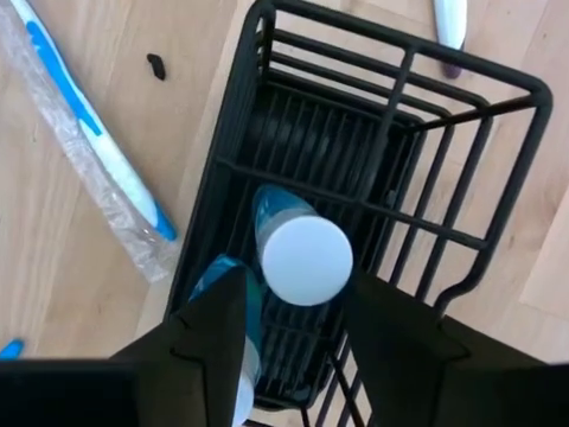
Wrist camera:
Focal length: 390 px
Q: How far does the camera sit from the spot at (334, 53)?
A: 4.3 inches
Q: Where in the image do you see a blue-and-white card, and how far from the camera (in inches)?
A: No blue-and-white card in this image
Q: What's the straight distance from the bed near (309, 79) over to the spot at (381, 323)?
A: Bed not found
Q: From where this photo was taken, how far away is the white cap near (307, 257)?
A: 3.7 inches
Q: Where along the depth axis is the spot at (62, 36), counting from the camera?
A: 6.8 inches
